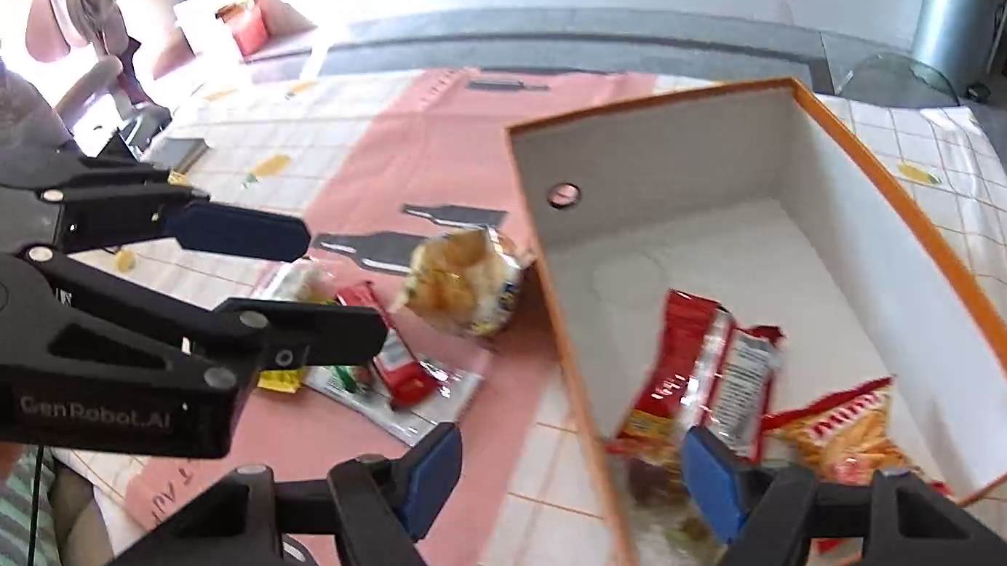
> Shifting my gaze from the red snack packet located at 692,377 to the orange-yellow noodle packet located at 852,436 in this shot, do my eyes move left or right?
right
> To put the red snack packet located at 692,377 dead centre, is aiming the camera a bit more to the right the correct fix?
yes
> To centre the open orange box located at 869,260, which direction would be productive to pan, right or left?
right
